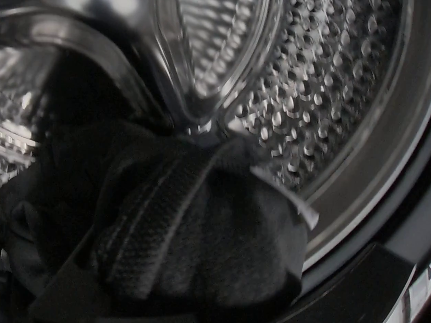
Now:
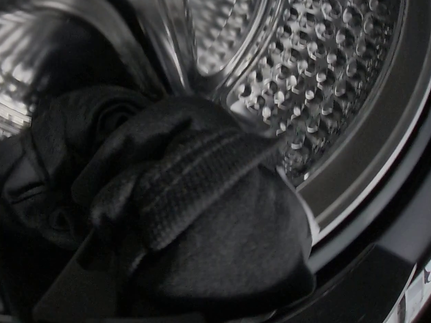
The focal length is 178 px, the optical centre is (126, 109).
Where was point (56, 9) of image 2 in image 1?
[55, 43]
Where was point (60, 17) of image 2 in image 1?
[60, 49]
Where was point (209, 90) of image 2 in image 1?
[207, 111]
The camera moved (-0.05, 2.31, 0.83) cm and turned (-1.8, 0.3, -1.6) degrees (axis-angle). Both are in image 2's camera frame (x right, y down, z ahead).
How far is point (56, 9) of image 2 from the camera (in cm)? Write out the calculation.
In image 1: (55, 43)
Lens distortion: too large to triangulate
Depth by eye ≈ 15.5 cm
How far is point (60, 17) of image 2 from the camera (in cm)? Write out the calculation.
In image 1: (60, 49)
Lens distortion: too large to triangulate
Depth by eye ≈ 16.2 cm
